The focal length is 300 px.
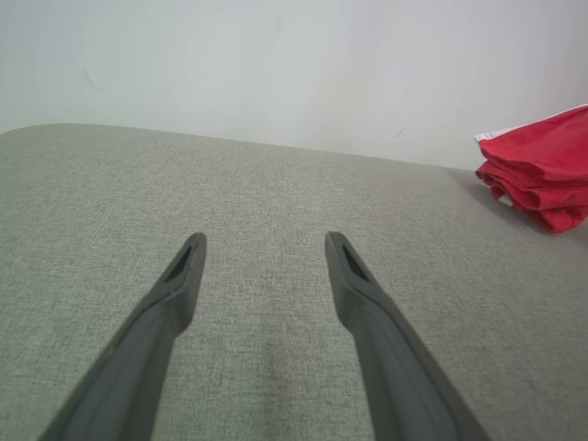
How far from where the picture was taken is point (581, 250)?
0.29 metres

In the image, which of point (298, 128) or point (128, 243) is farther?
point (298, 128)

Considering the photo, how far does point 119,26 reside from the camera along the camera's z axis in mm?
424

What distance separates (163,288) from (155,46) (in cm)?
50.7

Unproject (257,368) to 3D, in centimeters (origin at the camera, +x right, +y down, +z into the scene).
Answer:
(-1.8, 7.2, 13.9)

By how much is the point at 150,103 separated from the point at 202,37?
5.45 inches

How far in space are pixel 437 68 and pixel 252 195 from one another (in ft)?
1.52

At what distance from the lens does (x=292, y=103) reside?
20.80 inches

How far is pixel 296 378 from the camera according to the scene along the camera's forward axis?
13.9cm

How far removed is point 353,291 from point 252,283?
10.8 centimetres

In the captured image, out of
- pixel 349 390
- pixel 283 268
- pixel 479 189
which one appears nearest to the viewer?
pixel 349 390

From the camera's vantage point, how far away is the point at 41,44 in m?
0.41

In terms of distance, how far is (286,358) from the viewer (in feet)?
0.48

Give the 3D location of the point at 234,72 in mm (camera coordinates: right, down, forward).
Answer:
(-99, -245, 487)

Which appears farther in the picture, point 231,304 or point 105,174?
point 105,174

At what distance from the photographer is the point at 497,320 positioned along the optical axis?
195 mm

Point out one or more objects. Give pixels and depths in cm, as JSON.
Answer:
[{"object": "garment", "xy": [561, 165], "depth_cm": 29.6}]

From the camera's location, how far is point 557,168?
29.0 centimetres
